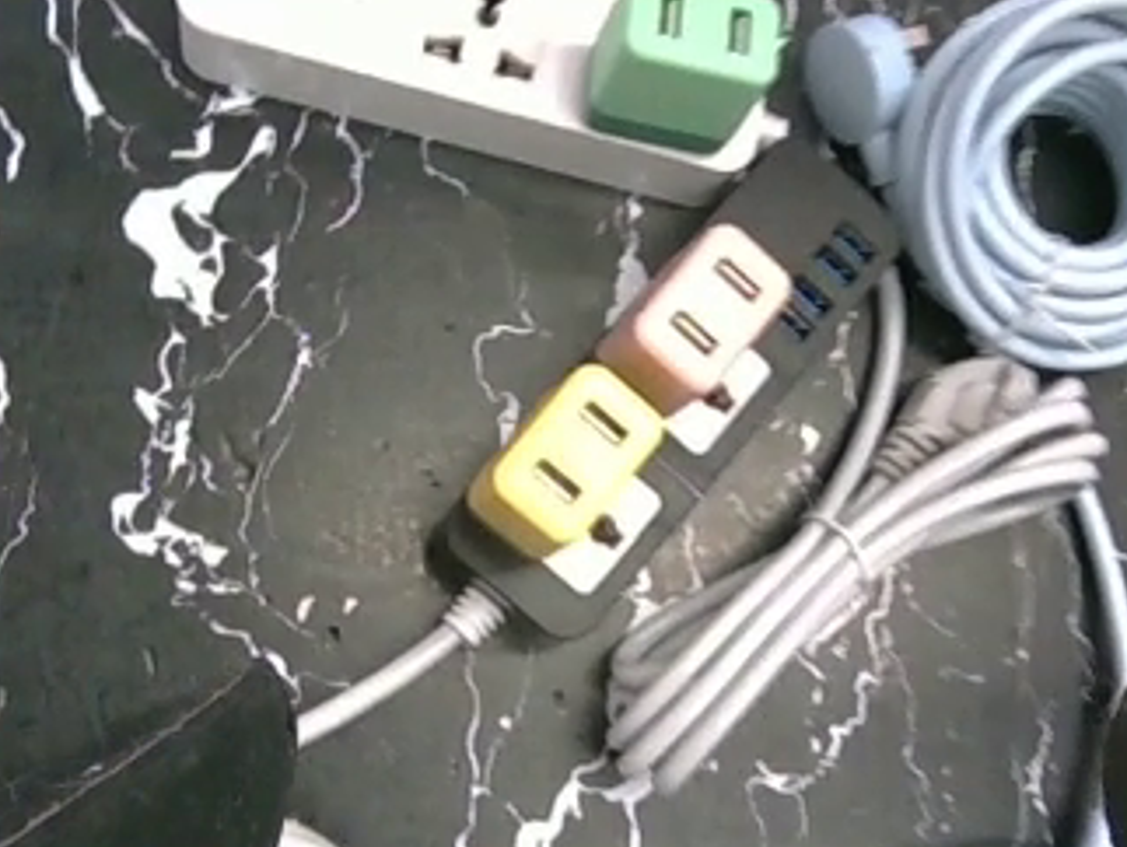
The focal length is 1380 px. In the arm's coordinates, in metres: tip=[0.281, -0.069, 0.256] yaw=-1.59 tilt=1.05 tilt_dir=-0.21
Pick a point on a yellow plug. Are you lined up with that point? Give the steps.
Yellow plug: at (586, 439)
Spot straight below the gripper: (425, 704)
Offset right in the image ≈ 0.026 m
Offset up in the image ≈ 0.061 m
Image right, in the arm's axes = (cos(yaw), sin(yaw)) = (cos(-1.59), sin(-1.59)) = (-0.019, -1.000)
Image up, in the arm's axes = (-sin(yaw), cos(yaw)) = (1.000, -0.019)
Move = offset right × image right + offset up × image up = 0.026 × (-0.019, -1.000) + 0.061 × (1.000, -0.019) = (0.061, -0.027) m
Target = tip + move = (0.281, -0.069) + (0.061, -0.027) = (0.342, -0.096) m
Length of the move = √(0.061² + (-0.027)²) = 0.067 m
Lined up (within 0.02 m)? 0.067 ≥ 0.02, so no
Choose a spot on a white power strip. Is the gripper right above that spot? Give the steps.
White power strip: at (337, 1)
Spot straight below the gripper: (425, 704)
Offset right in the image ≈ -0.034 m
Offset up in the image ≈ 0.182 m
Image right, in the arm's axes = (cos(yaw), sin(yaw)) = (cos(-1.59), sin(-1.59)) = (-0.019, -1.000)
Image up, in the arm's axes = (-sin(yaw), cos(yaw)) = (1.000, -0.019)
Move = offset right × image right + offset up × image up = -0.034 × (-0.019, -1.000) + 0.182 × (1.000, -0.019) = (0.183, 0.031) m
Target = tip + move = (0.281, -0.069) + (0.183, 0.031) = (0.464, -0.038) m
Length of the move = √(0.183² + 0.031²) = 0.186 m
Lined up (within 0.02 m)? 0.186 ≥ 0.02, so no
